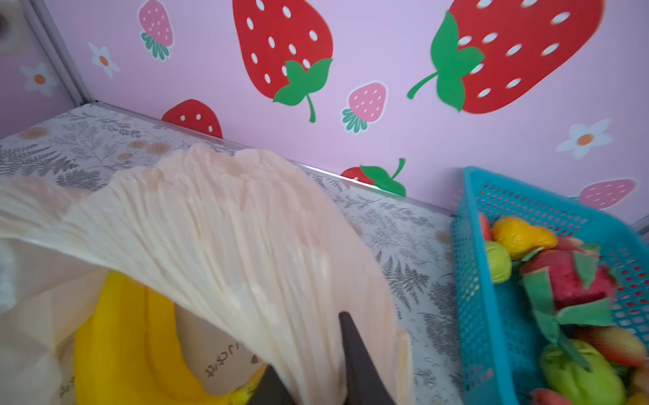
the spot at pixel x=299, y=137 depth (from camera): 0.48 meters
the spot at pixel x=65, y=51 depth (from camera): 0.48 meters
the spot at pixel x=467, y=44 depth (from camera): 0.33 meters
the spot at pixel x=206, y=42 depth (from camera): 0.41 meters
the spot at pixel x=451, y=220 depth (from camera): 0.45 meters
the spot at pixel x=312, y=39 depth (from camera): 0.37 meters
